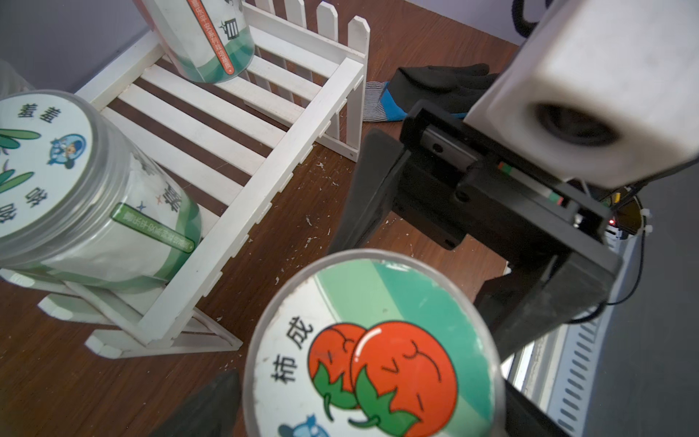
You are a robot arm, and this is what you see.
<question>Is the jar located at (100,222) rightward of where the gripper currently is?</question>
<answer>Nope</answer>
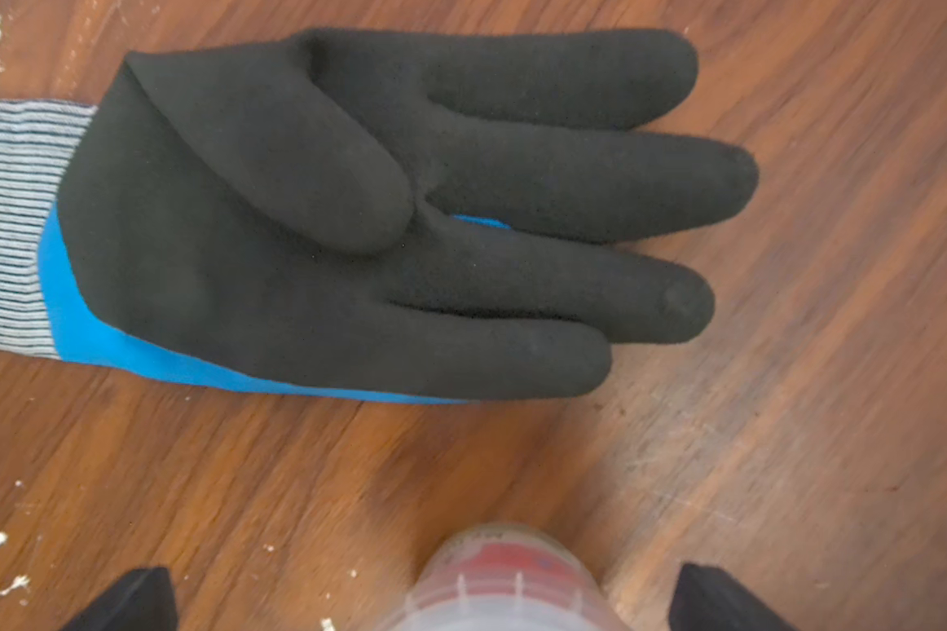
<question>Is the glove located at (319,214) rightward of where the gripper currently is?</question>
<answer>Nope</answer>
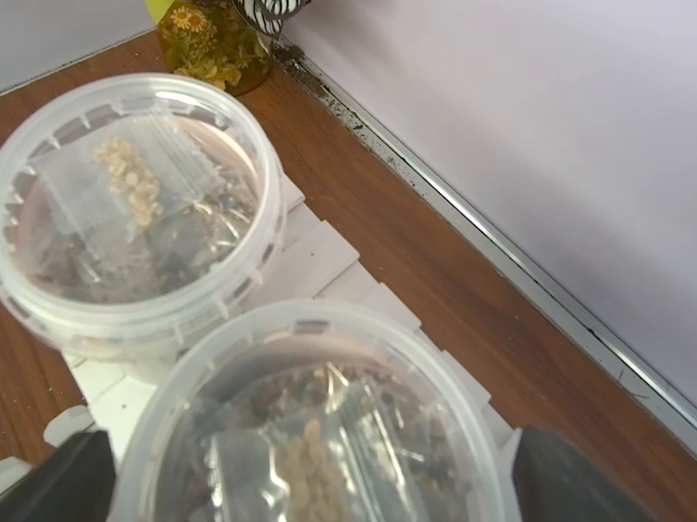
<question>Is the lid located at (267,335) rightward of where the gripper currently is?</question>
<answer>Nope</answer>
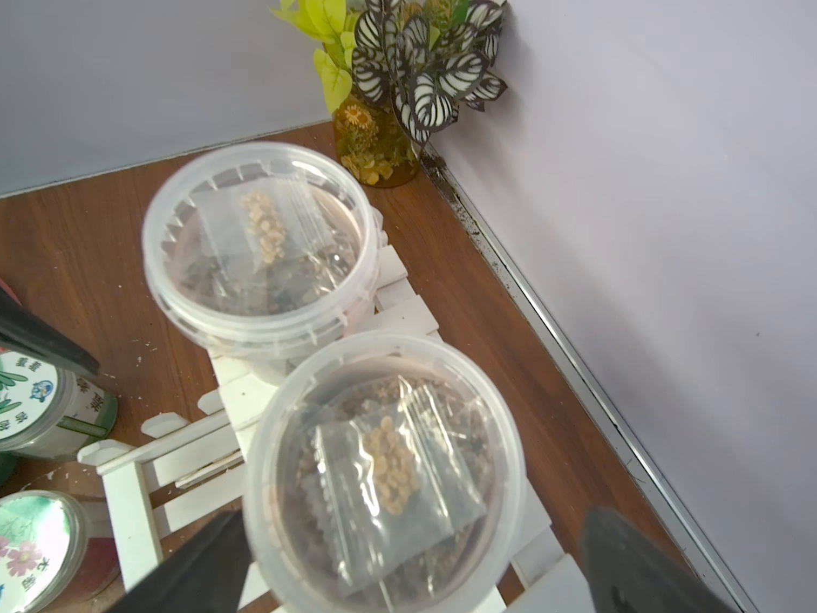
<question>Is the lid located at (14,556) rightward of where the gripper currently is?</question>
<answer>Nope</answer>
